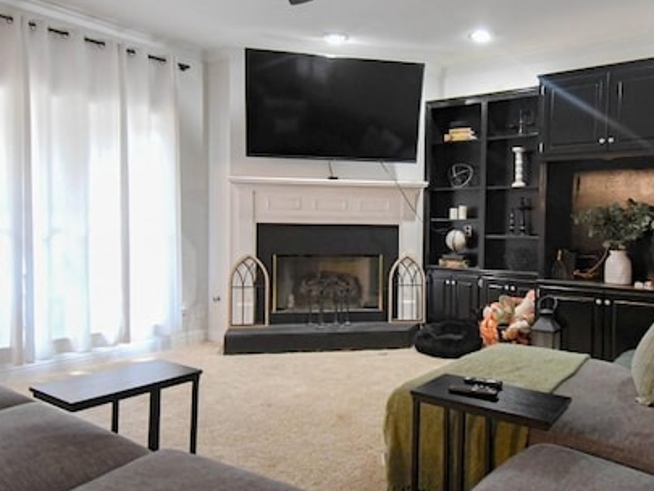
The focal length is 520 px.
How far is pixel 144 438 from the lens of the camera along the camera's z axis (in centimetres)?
299

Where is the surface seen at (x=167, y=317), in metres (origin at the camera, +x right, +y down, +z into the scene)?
(-1.39, 0.63, 4.84)

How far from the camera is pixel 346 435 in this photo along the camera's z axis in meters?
2.86

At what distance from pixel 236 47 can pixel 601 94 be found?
10.6 feet

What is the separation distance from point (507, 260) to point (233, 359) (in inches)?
107

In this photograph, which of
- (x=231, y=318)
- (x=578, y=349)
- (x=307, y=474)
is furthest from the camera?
(x=231, y=318)

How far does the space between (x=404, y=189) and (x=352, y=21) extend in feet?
5.63

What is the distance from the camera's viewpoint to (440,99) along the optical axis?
520 centimetres

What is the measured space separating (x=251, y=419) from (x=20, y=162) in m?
2.46

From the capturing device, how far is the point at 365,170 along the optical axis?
17.0 ft

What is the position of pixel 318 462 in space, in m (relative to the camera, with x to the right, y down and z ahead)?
(-0.03, 1.04, 2.56)

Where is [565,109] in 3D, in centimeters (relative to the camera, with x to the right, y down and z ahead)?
(198, -113, 410)

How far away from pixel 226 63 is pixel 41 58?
154 cm

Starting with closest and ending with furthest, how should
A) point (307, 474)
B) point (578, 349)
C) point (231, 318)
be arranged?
point (307, 474) < point (578, 349) < point (231, 318)

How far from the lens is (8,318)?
3.96 m

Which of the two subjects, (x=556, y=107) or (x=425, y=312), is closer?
(x=556, y=107)

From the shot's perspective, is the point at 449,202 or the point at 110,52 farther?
the point at 449,202

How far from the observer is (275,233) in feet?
16.5

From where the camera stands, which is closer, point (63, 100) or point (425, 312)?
point (63, 100)

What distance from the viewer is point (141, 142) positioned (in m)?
4.62

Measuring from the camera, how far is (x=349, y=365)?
4.23m

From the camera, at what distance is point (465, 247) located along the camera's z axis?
514 cm

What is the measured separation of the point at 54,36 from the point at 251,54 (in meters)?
1.47
